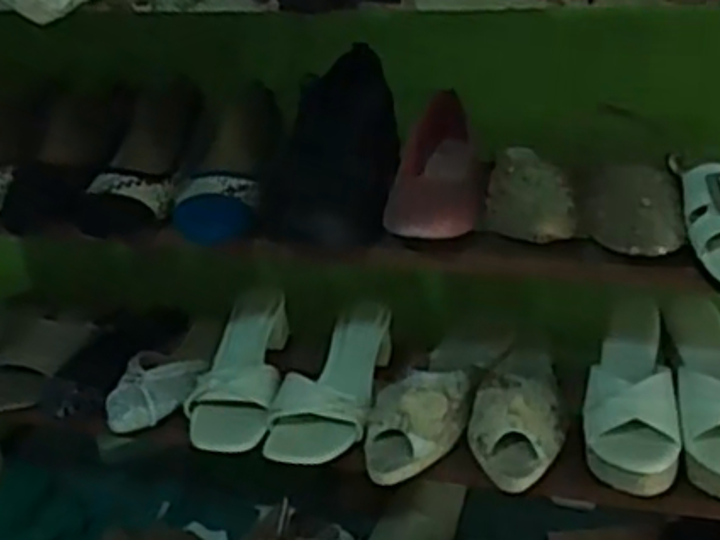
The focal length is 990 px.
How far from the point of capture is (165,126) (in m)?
0.956

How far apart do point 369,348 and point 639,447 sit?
0.972 ft

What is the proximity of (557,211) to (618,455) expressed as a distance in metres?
0.227

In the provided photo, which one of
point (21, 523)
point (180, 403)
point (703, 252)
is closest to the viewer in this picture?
point (703, 252)

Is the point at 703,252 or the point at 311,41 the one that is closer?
the point at 703,252

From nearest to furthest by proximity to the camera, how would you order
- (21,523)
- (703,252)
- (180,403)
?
(703,252)
(180,403)
(21,523)

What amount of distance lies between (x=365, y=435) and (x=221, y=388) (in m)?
0.163

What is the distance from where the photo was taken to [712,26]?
3.314 feet

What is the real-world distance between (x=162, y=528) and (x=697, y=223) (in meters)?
0.734

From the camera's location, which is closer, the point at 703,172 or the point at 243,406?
the point at 703,172

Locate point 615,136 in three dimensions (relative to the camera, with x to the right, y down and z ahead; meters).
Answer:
(0.251, -0.131, 0.969)

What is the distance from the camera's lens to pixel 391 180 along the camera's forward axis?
848mm

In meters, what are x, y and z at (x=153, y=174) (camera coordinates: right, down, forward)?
(-0.186, -0.087, 0.889)

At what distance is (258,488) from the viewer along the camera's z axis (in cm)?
126.9

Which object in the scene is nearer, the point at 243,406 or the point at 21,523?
the point at 243,406

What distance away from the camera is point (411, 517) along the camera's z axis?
1.077 metres

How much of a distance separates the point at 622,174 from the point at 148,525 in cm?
72.5

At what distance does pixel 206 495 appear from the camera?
1255 millimetres

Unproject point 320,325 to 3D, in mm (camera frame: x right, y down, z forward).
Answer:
(-47, 66, 1171)

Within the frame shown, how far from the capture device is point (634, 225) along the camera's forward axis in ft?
2.450

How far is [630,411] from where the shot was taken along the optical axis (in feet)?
2.874

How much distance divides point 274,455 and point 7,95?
0.484 meters

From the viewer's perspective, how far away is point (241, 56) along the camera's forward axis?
3.411ft
